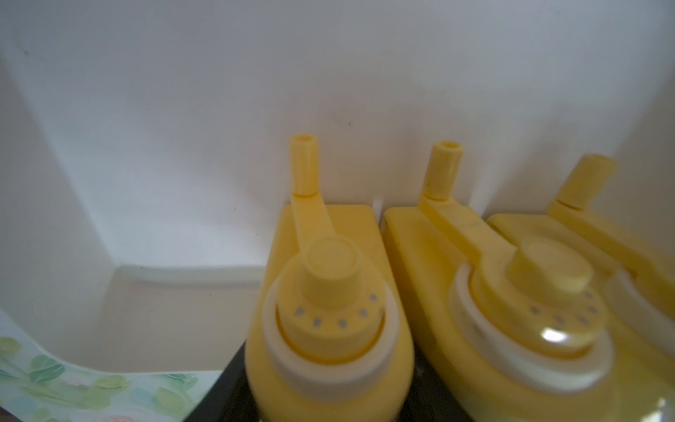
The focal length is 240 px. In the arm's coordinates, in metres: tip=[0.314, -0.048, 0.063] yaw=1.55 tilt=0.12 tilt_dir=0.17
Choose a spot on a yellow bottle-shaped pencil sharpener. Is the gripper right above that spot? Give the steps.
Yellow bottle-shaped pencil sharpener: pixel (507, 314)
Where the gripper would land: (328, 247)
Gap right in the image ≈ 0.043 m
Gap up in the image ≈ 0.042 m (measured in the arm's xy plane; from this camera angle, the point appears below the landing spot)
Image right, in the arm's axes = (cos(yaw), sin(yaw)) = (cos(1.55), sin(1.55)) = (0.021, 1.000)
Image up, in the arm's axes = (-sin(yaw), cos(yaw)) = (-1.000, 0.021)
Move = gap right * image right + gap up * image up = 0.043 * (0.021, 1.000) + 0.042 * (-1.000, 0.021) = (-0.041, 0.044) m
Goal = tip + move = (0.314, -0.048) + (-0.041, 0.044) = (0.273, -0.004) m
Length of the move = sqrt((-0.041)^2 + 0.044^2) = 0.060 m
Lined up (within 0.02 m)? 0.060 >= 0.02, so no
